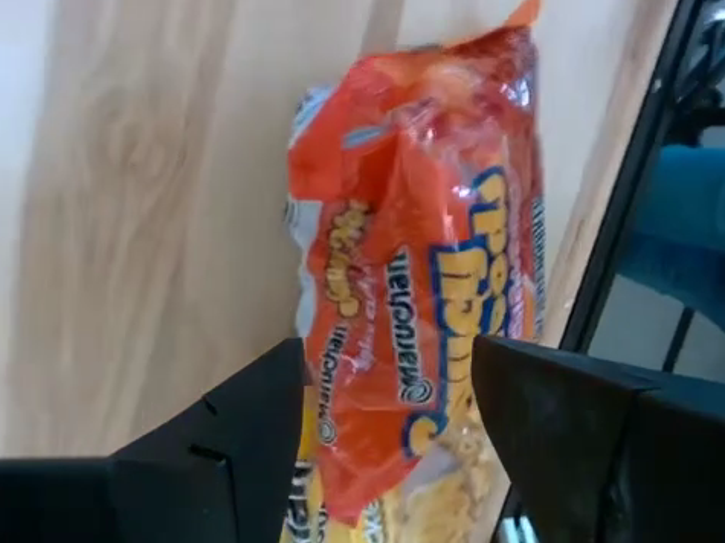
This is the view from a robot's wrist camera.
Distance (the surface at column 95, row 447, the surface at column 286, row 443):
4.2 inches
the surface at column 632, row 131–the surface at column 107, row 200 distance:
8.7 inches
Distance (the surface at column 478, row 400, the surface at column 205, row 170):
4.1 inches
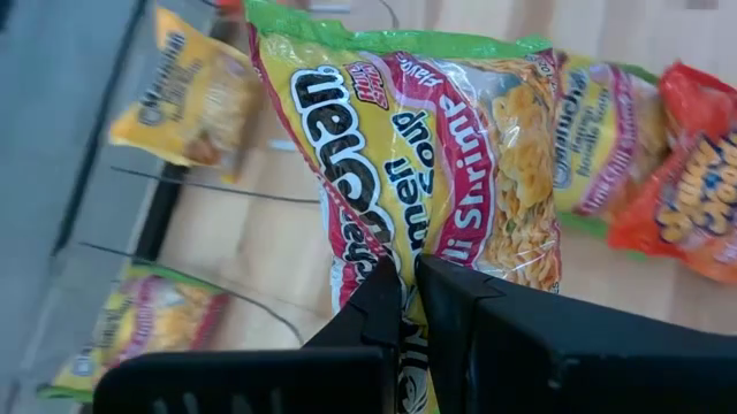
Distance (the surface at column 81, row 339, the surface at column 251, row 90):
11.5 inches
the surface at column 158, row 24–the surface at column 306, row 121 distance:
14.8 inches
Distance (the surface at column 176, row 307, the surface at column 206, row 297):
1.1 inches
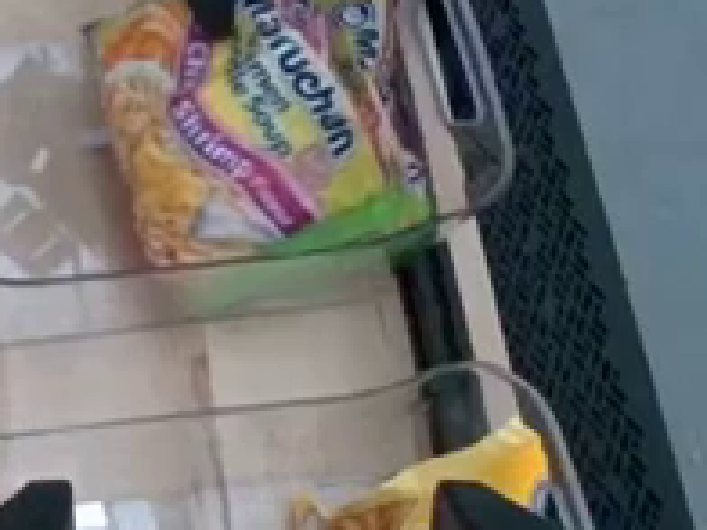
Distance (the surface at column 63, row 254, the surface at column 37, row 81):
3.5 inches
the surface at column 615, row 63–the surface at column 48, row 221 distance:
52.8 inches
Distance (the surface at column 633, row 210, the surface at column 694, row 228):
3.4 inches
